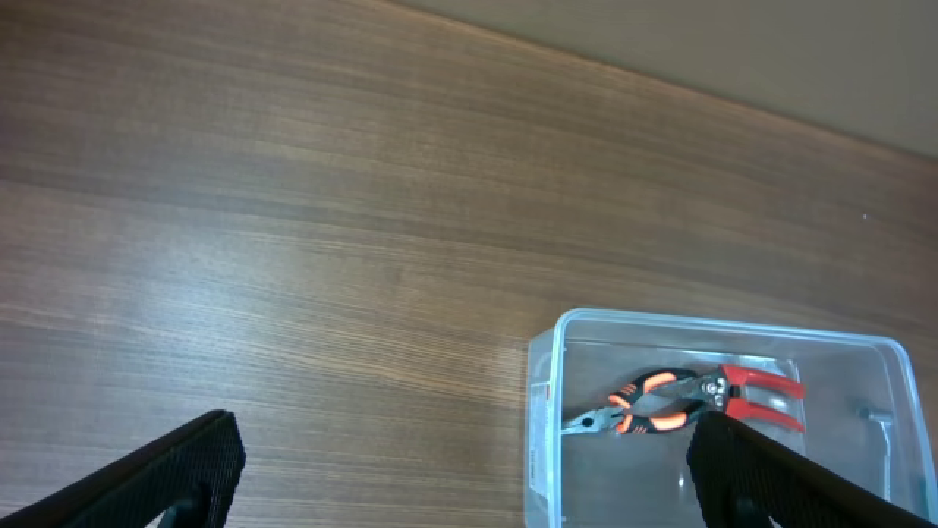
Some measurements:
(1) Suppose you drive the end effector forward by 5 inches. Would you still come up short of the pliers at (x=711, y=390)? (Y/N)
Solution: Y.
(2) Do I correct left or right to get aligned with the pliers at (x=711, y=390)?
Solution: Right.
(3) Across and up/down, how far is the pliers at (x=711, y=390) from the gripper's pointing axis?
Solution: 8.7 inches right, then 8.8 inches down.
